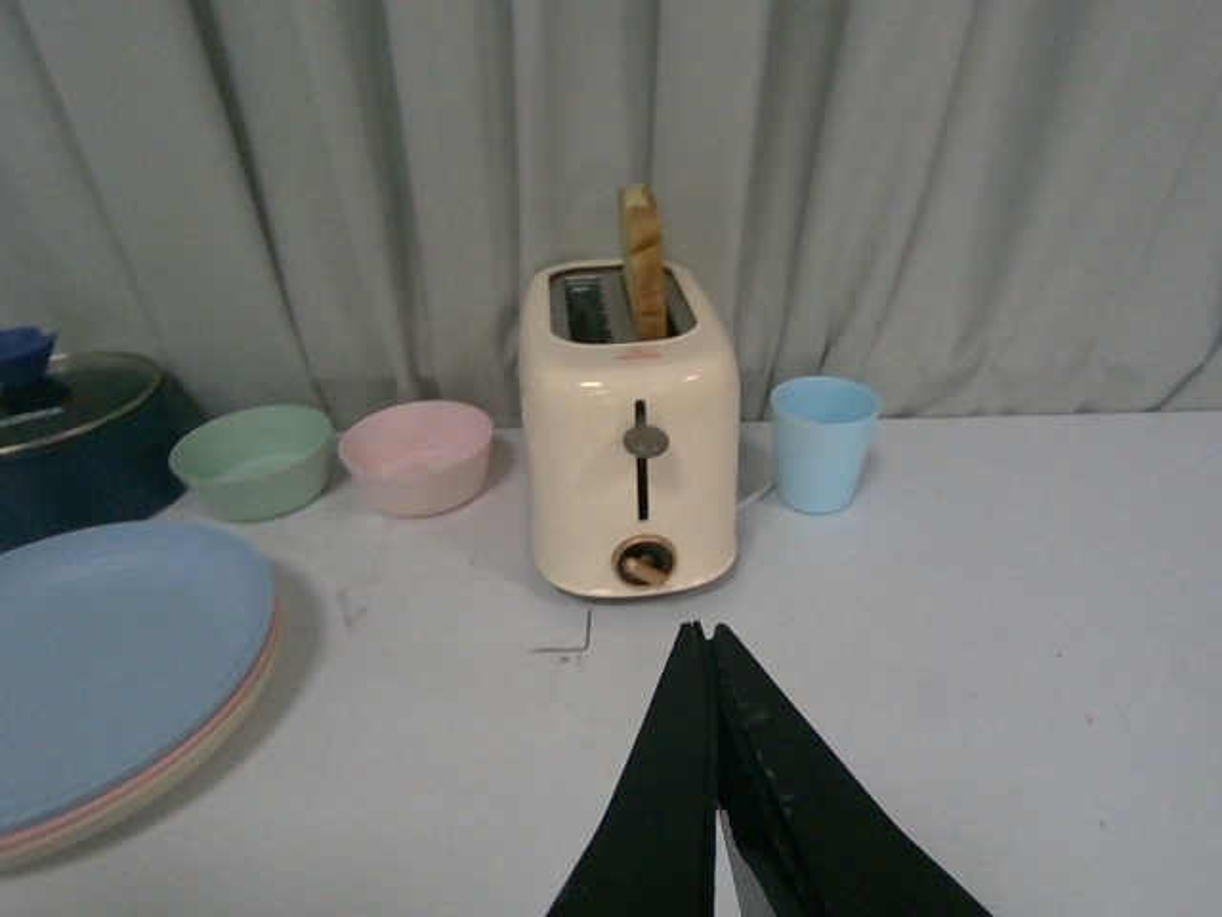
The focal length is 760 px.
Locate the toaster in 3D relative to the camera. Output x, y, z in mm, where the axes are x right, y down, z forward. (10, -25, 415)
